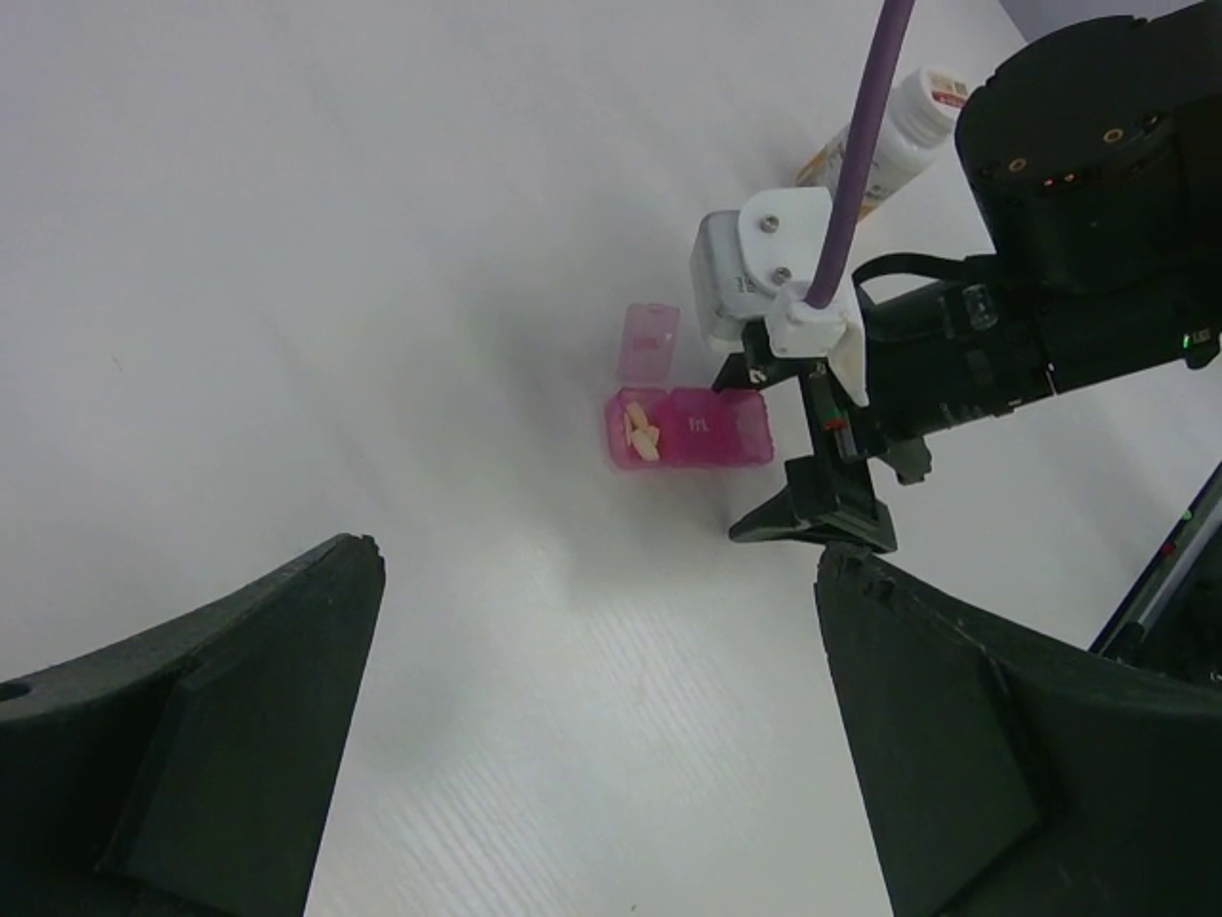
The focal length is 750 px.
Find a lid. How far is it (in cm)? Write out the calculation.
Location: (652, 323)
Endpoints: (642, 385), (654, 304)
Apparent size = √((654 − 642)² + (385 − 304)²) = 82 px
Actual size ≈ 4.0 cm
Distance = focal length × actual size ÷ apparent size = 750 × 4.0 ÷ 82 = 36.6 cm
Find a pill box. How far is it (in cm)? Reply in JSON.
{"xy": [707, 428], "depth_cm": 37.5}
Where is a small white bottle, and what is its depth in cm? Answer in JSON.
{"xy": [927, 104], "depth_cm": 38.8}
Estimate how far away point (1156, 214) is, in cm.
21.9
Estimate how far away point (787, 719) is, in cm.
37.0
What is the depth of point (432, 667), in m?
0.310
